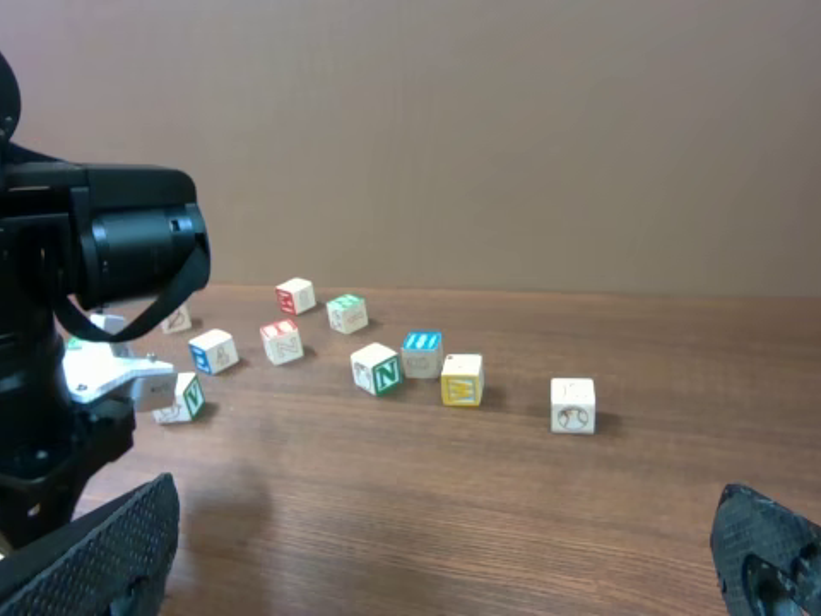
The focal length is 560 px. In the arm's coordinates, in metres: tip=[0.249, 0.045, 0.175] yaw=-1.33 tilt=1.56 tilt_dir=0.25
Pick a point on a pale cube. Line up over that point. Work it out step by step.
Pale cube: pixel (572, 390)
Where the gripper would land: below the image
Error right in the image ≈ 0.075 m
Error up in the image ≈ 0.265 m
Image right, in the arm's axes = (cos(yaw), sin(yaw)) = (cos(-1.33), sin(-1.33)) = (0.238, -0.971)
Image up, in the arm's axes = (-sin(yaw), cos(yaw)) = (0.971, 0.238)
Move = error right · image right + error up · image up = 0.075 · (0.238, -0.971) + 0.265 · (0.971, 0.238) = (0.275, -0.010) m
New position = tip + move = (0.249, 0.045) + (0.275, -0.010) = (0.524, 0.035) m
Distance to move = √(0.275² + (-0.010)²) = 0.275 m
Lined up before moving (within 0.02 m)? 0.275 ≥ 0.02, so no
